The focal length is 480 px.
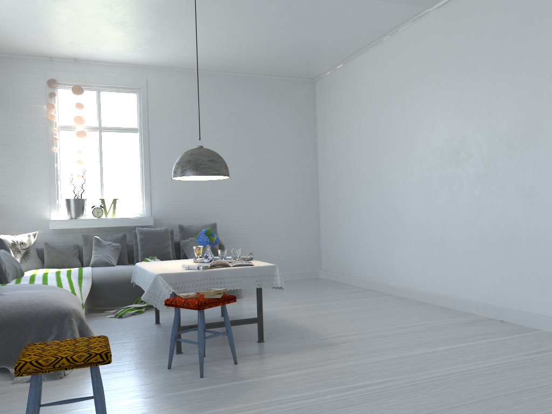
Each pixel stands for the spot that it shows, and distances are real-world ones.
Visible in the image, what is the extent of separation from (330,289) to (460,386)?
4297mm

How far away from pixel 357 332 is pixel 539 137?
256 cm

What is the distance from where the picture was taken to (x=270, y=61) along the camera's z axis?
306 inches

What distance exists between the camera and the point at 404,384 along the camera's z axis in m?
3.26

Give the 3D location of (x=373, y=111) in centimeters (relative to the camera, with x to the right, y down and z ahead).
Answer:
(146, -155, 713)

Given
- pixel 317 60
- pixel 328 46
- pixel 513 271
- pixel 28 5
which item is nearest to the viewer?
pixel 513 271

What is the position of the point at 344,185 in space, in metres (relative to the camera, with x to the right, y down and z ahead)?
(1.15, -0.50, 8.00)

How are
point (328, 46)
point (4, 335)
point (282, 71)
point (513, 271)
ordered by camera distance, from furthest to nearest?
point (282, 71) → point (328, 46) → point (513, 271) → point (4, 335)

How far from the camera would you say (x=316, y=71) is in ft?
27.5

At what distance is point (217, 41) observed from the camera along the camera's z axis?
6.80 meters

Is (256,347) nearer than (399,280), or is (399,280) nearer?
(256,347)

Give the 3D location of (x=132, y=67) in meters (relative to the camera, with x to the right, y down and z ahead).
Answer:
(-2.30, -2.39, 7.70)

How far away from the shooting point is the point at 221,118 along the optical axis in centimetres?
824

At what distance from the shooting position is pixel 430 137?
236 inches

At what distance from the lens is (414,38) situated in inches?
245

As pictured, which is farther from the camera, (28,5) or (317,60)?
(317,60)

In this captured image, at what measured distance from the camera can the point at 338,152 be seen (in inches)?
321

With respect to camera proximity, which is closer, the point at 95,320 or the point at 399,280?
the point at 95,320

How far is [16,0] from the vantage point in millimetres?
5332

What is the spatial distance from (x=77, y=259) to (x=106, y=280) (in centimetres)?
94

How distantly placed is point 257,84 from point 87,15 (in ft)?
11.0

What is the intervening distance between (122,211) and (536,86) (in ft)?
19.6

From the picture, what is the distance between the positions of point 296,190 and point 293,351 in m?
4.89
